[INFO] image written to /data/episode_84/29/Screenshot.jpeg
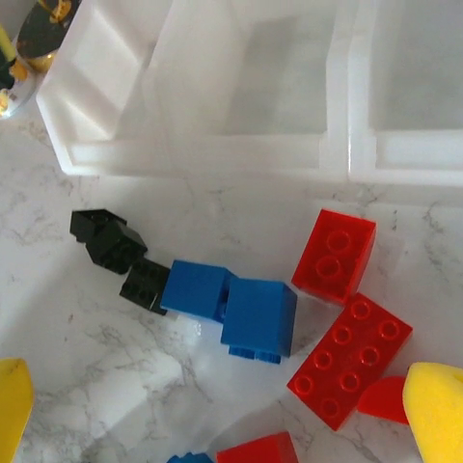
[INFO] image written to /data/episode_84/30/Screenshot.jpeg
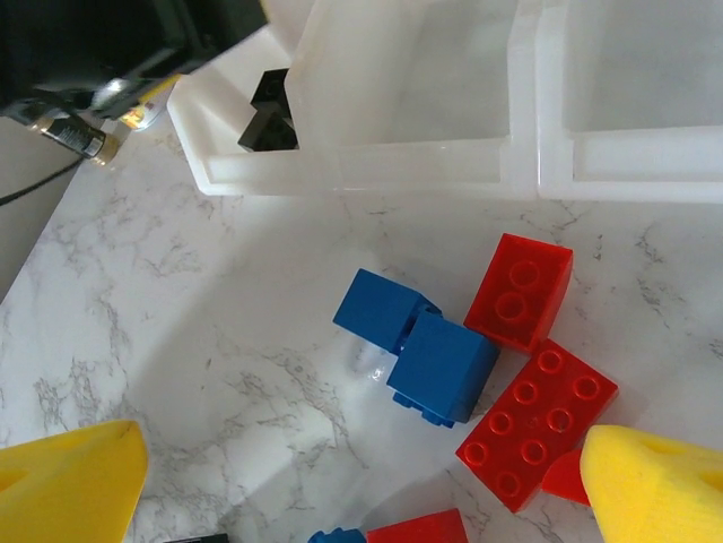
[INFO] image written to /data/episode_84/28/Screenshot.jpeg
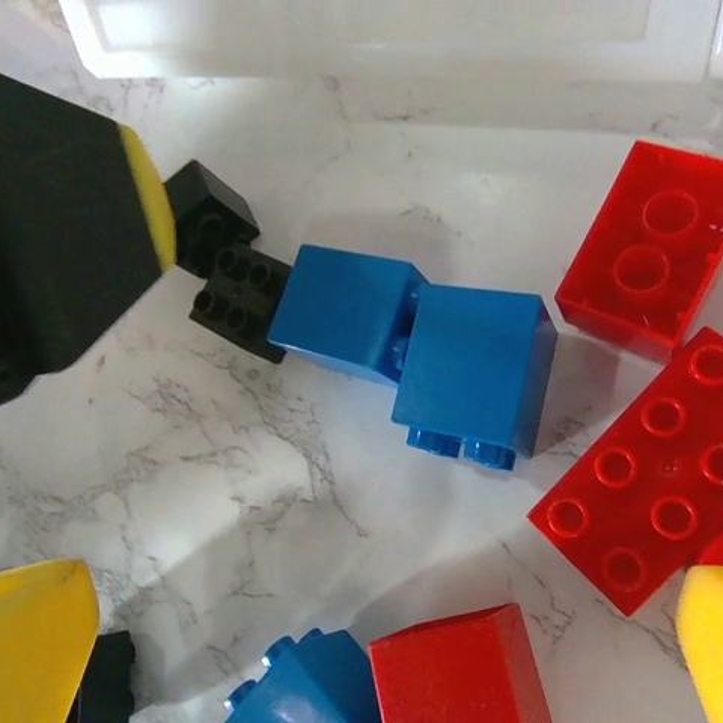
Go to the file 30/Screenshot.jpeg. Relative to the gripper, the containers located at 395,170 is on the right.
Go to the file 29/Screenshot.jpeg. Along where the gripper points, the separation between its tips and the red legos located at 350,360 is 3.0 inches.
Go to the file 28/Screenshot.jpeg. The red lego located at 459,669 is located 2.1 inches from the end effector's fingertips.
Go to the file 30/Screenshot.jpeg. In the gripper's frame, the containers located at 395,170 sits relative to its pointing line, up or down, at 1.0 inches up.
